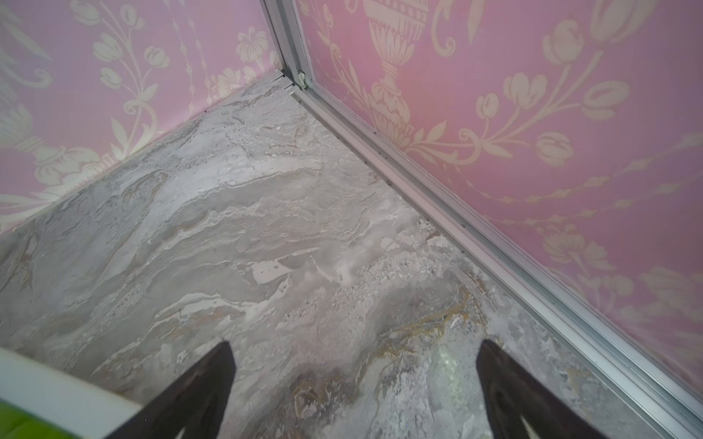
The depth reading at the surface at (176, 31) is 11.7 in.
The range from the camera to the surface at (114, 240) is 10.3 in.
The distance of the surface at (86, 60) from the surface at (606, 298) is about 21.5 in.
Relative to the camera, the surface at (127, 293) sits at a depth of 9.1 in.
